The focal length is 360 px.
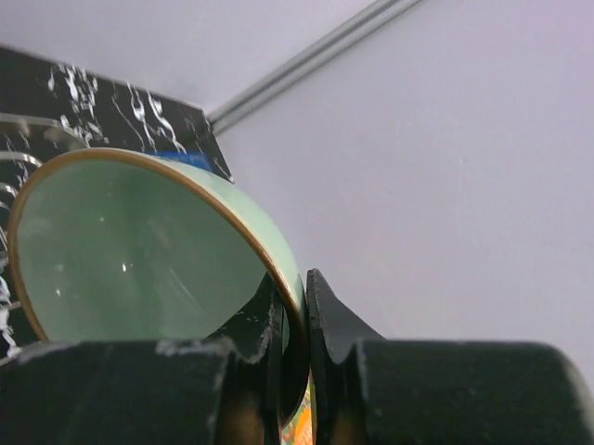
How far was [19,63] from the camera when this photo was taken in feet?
1.13

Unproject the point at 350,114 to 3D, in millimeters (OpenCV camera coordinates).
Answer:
(80, -181, 587)

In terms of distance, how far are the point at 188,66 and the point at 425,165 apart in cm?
37.3

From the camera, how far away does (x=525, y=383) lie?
3.2 centimetres

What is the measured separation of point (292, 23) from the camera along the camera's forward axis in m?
0.50

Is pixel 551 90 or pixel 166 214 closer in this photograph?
pixel 166 214

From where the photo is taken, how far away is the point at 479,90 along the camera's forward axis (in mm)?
519

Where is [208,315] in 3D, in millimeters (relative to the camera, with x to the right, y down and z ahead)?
(-45, 43, 177)

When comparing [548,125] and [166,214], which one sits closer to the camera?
[166,214]

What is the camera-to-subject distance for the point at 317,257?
63.0 centimetres

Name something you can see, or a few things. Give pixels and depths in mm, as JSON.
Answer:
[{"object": "mint-green bowl", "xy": [131, 250], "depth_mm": 169}]

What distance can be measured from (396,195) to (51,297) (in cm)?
50.0

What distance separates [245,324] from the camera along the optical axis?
0.09 m

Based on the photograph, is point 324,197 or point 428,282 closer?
point 428,282

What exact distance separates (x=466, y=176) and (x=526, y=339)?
10.12 inches

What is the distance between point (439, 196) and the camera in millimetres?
554

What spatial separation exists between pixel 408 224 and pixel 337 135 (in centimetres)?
18.5

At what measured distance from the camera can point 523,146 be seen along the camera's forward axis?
1.668ft
